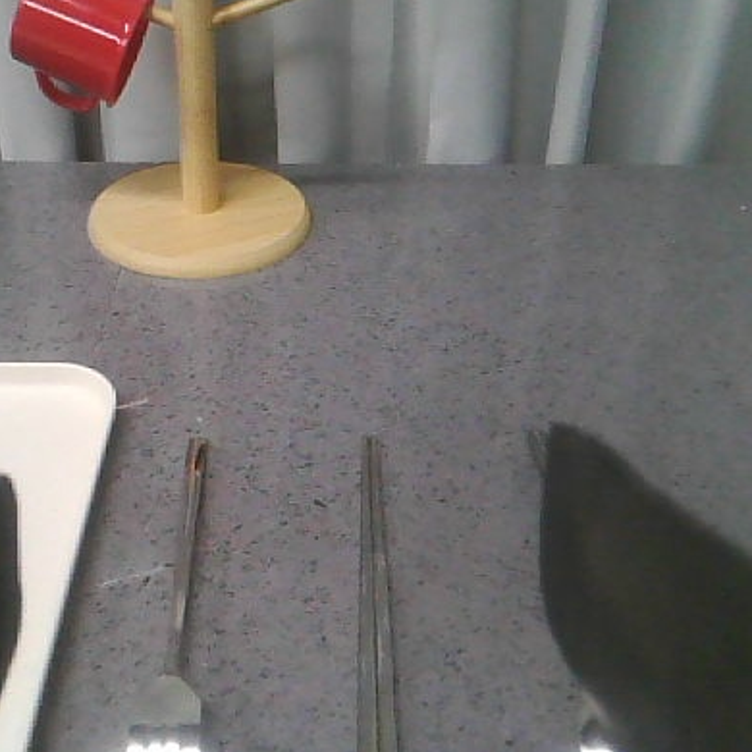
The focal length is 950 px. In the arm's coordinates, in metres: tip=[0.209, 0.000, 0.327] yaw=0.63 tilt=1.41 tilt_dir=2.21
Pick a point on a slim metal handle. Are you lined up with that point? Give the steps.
Slim metal handle: pixel (193, 465)
Spot straight below the gripper: below the image
Error right in the image ≈ -0.052 m
Error up in the image ≈ 0.253 m
Image right, in the arm's axes = (cos(yaw), sin(yaw)) = (cos(0.63), sin(0.63)) = (0.808, 0.589)
Image up, in the arm's axes = (-sin(yaw), cos(yaw)) = (-0.589, 0.808)
Move = error right × image right + error up × image up = -0.052 × (0.808, 0.589) + 0.253 × (-0.589, 0.808) = (-0.191, 0.174) m
New position = tip + move = (0.209, 0.000) + (-0.191, 0.174) = (0.018, 0.174) m
Length of the move = √((-0.191)² + 0.174²) = 0.258 m
Lined up (within 0.02 m)? 0.258 ≥ 0.02, so no
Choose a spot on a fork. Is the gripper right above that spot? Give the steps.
Fork: pixel (164, 727)
Spot straight below the gripper: below the image
Error right in the image ≈ -0.053 m
Error up in the image ≈ 0.124 m
Image right, in the arm's axes = (cos(yaw), sin(yaw)) = (cos(0.63), sin(0.63)) = (0.808, 0.589)
Image up, in the arm's axes = (-sin(yaw), cos(yaw)) = (-0.589, 0.808)
Move = error right × image right + error up × image up = -0.053 × (0.808, 0.589) + 0.124 × (-0.589, 0.808) = (-0.116, 0.069) m
New position = tip + move = (0.209, 0.000) + (-0.116, 0.069) = (0.093, 0.069) m
Length of the move = √((-0.116)² + 0.069²) = 0.135 m
Lined up (within 0.02 m)? 0.135 ≥ 0.02, so no
